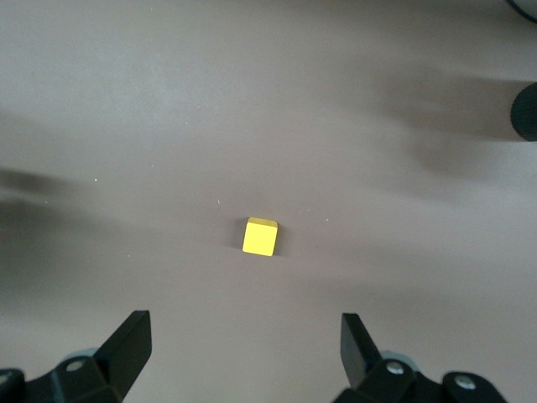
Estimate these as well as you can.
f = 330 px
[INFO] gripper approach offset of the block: 36 cm
